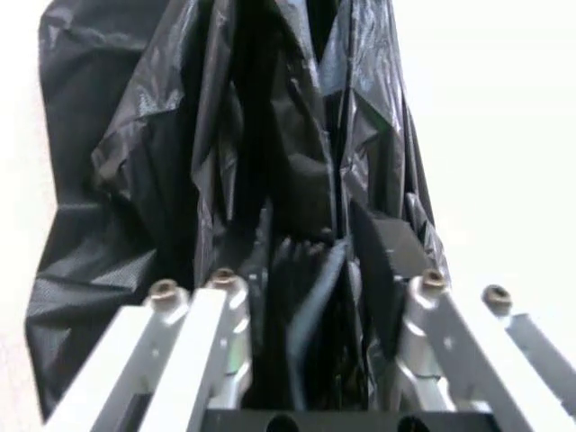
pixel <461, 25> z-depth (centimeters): 30.0
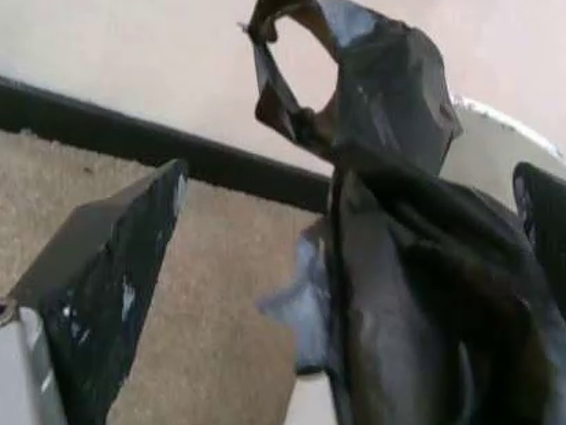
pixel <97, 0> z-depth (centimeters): 50.1
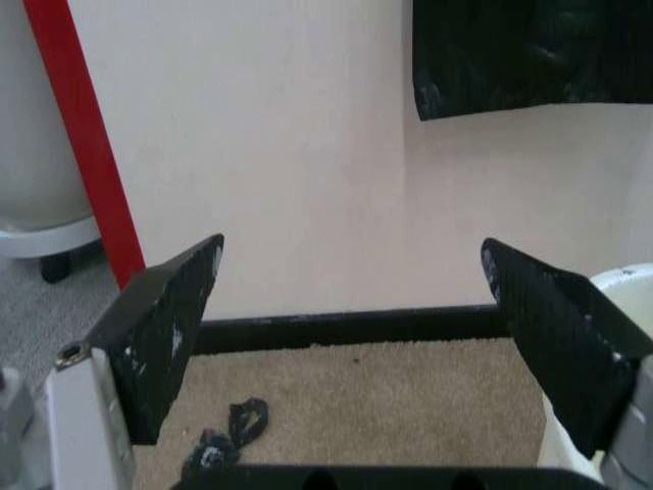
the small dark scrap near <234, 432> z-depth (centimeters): 48.5
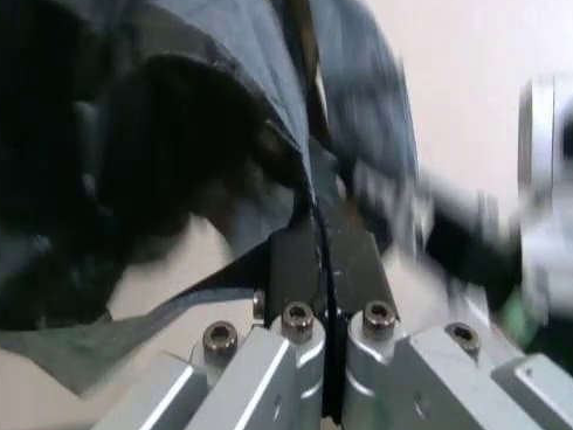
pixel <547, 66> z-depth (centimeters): 91.5
